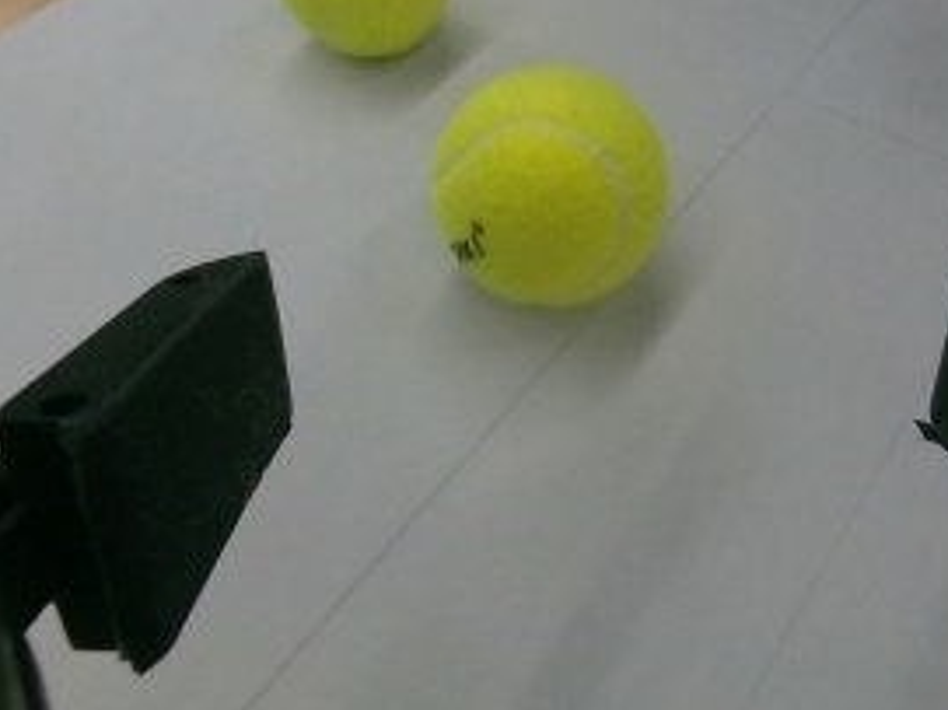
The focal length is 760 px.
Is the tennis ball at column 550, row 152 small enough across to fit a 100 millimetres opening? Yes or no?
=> Yes.
